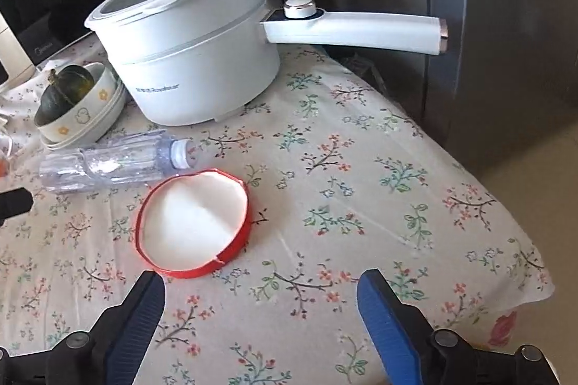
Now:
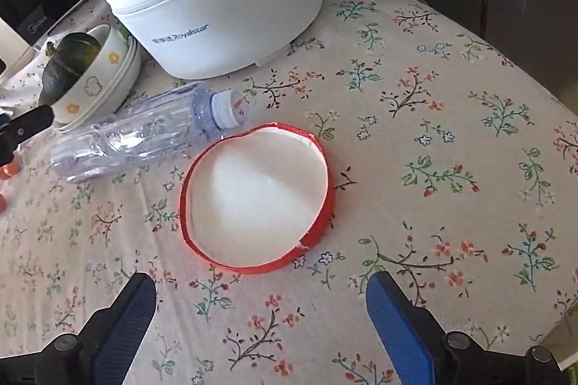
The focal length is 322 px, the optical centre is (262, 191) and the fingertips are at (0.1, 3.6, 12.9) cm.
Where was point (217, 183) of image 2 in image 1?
[166, 209]
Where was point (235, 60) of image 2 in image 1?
[198, 115]
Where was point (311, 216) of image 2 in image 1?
[228, 240]
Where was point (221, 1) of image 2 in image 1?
[191, 67]
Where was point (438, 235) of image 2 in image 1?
[324, 264]
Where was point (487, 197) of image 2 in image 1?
[370, 239]
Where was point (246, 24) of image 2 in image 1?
[210, 87]
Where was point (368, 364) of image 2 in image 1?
[256, 353]
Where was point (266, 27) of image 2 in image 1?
[226, 91]
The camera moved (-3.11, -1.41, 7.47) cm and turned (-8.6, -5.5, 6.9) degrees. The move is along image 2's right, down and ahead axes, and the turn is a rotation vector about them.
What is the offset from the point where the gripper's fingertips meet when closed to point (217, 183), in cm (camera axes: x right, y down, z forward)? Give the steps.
Same point in image 1: (166, 209)
Lens distortion: too large to triangulate
Estimated depth ≈ 25.4 cm
Right of the camera = (x - centre x) · depth / focal length = (217 - 262) · 25.4 / 322 = -3.5 cm
Down from the camera = (y - centre y) · depth / focal length = (183 - 191) · 25.4 / 322 = -0.6 cm
Offset = (right, down, depth) - fingertips = (-3.5, -0.6, 25.4) - (0.1, 3.6, 12.9) = (-3.6, -4.2, 12.5) cm
Is that point where the fingertips would close? no
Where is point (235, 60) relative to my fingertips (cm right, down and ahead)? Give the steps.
Same point in image 1: (198, 115)
Lens distortion: too large to triangulate
Estimated depth ≈ 29.2 cm
Right of the camera ≈ -2.6 cm
Down from the camera ≈ -12.6 cm
Offset = (right, down, depth) - fingertips = (-2.6, -12.6, 29.2) - (0.1, 3.6, 12.9) = (-2.7, -16.2, 16.3) cm
Is that point where the fingertips would close? no
